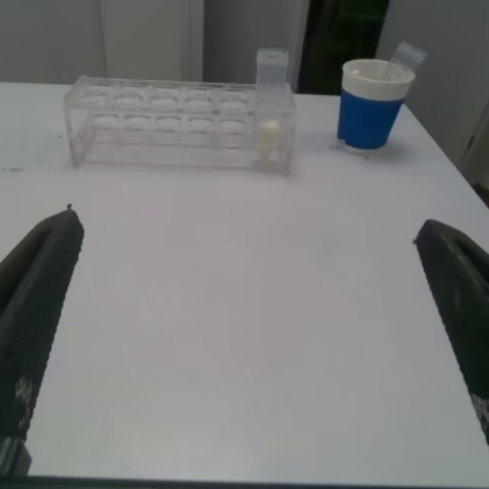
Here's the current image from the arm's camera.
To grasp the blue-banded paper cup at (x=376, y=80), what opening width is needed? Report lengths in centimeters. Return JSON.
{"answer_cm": 6.3}

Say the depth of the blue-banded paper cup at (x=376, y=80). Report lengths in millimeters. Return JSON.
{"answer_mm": 462}

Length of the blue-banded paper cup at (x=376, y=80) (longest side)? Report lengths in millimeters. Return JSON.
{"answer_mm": 102}

